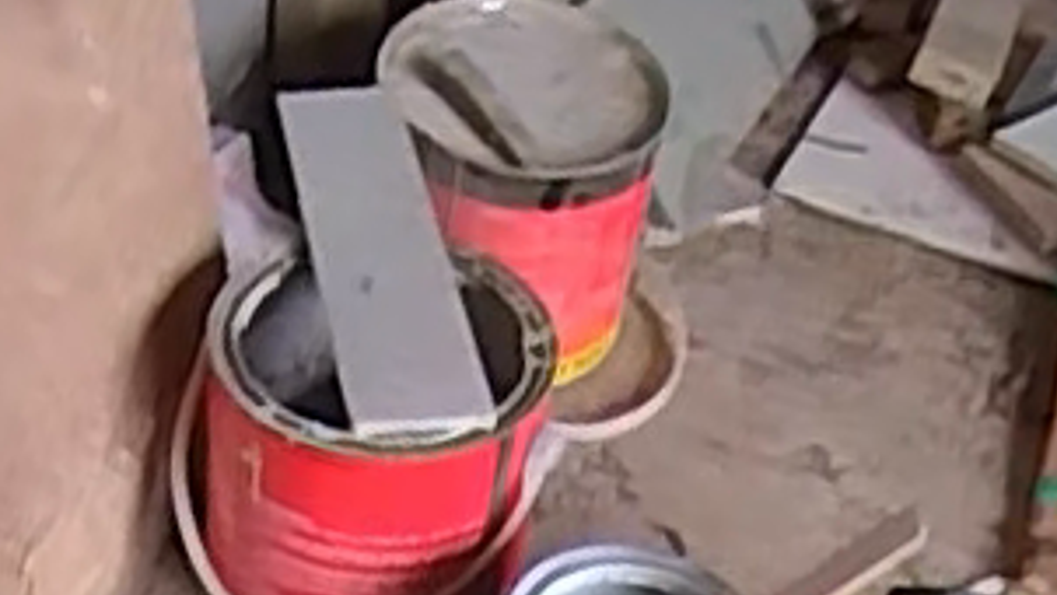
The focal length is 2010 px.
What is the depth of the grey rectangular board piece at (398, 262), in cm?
90.2
